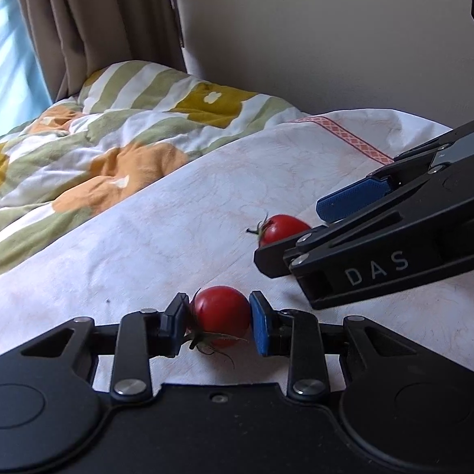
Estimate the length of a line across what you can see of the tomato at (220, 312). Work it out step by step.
Physical size ≈ 2.2 cm
Endpoints: (217, 332), (225, 286)
Size in the image = √((225 − 217)² + (332 − 286)²) = 47 px
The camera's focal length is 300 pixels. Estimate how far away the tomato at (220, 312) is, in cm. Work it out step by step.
Distance from the camera = focal length × physical size ÷ size in the image = 300 × 2.2 ÷ 47 = 14.0 cm
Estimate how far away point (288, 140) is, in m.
0.288
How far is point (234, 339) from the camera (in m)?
0.135
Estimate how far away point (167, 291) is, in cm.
18.1
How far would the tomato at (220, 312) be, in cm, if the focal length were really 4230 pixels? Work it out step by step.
Distance from the camera = focal length × physical size ÷ size in the image = 4230 × 2.2 ÷ 47 = 198.0 cm
